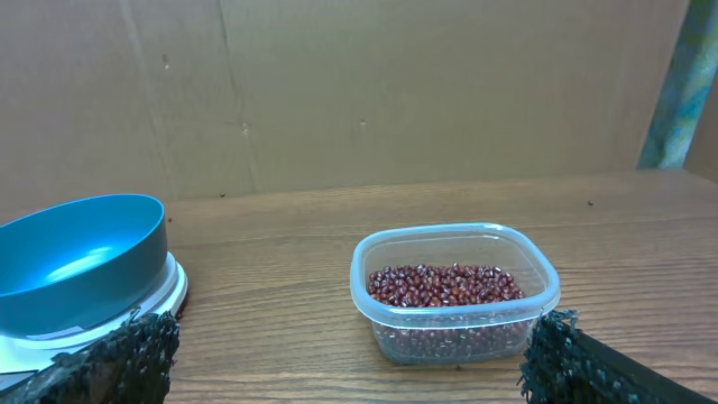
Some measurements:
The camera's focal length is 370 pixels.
Lining up the fingers on the white scale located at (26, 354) means moving them 28.0 cm to the left and 17.5 cm down.
The straight-line distance between the gripper tips and the blue bowl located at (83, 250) is 42.2 cm.
The gripper's remaining advance to be level with the white scale is 15.1 cm.
